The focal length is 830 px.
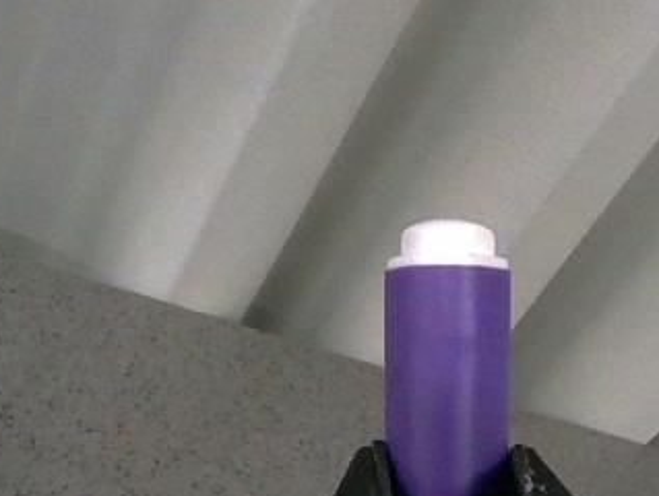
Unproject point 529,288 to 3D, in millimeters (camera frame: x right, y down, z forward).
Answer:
(121, 25, 492)

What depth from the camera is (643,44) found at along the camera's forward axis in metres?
0.398

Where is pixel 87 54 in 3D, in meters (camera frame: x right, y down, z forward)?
(-0.115, -0.092, 0.407)

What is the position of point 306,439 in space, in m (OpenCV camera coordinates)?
(-0.011, 0.095, 0.407)

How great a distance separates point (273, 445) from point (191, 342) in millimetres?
74

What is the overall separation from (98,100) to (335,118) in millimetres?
119

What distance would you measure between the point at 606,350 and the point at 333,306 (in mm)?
188

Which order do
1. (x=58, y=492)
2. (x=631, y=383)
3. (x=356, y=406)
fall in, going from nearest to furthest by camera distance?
1. (x=58, y=492)
2. (x=356, y=406)
3. (x=631, y=383)

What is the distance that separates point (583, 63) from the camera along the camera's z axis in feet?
1.313

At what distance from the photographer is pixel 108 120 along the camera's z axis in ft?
1.397

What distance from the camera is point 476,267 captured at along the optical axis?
0.095m

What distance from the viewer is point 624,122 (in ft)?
1.434

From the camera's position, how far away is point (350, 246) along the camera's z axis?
48.4cm

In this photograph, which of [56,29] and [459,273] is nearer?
[459,273]

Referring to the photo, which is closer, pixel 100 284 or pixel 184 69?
pixel 184 69

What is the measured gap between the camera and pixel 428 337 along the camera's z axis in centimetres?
9.3

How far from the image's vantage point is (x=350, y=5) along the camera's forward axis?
37.0cm

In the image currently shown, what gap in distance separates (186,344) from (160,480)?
9.8cm

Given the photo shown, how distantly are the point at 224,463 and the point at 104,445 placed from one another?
0.179ft

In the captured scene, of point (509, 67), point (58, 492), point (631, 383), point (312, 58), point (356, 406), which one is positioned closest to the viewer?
point (58, 492)

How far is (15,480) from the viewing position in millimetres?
305

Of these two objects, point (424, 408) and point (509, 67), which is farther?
point (509, 67)

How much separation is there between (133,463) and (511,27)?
27.2 centimetres
